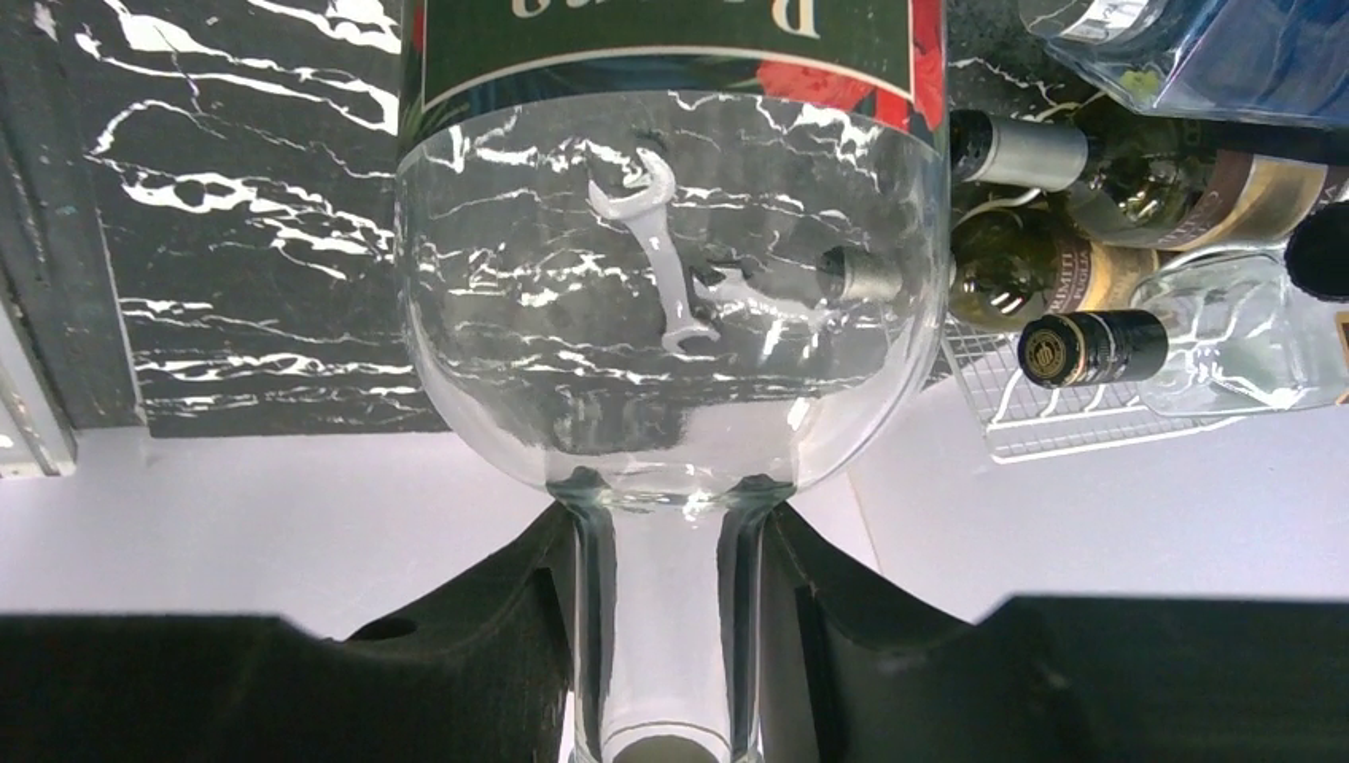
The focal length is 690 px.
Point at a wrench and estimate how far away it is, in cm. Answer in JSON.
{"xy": [638, 210], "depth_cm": 8.0}
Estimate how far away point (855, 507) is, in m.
0.854
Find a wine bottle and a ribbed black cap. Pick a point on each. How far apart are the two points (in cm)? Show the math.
Wine bottle: at (1228, 340), depth: about 27.5 cm
Ribbed black cap: at (1317, 245), depth: about 19.3 cm
Offset in the image plane: about 4.6 cm
Depth offset = 27.5 - 19.3 = 8.2 cm
Distance = sqrt(offset in the image plane^2 + depth offset^2) = sqrt(4.6^2 + 8.2^2) = 9.4 cm
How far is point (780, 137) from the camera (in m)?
0.080
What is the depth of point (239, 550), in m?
0.488
